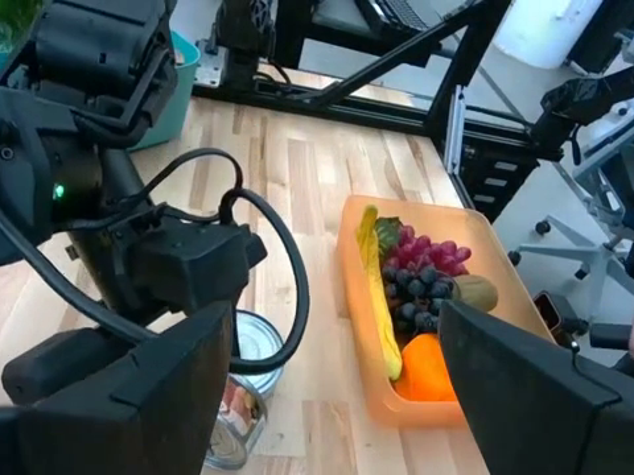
does the spot at pixel <387, 102> exceed 600 mm in distance from the camera
(yes/no)
yes
Let me check the distance from the spot at pixel <604, 441> to the spot at pixel <33, 124>. Answer in millimeters. Digits only.
217
Taking depth into account, what's the distance between the spot at pixel <387, 102> and the spot at pixel <124, 104> in millimeters? Digits only.
673
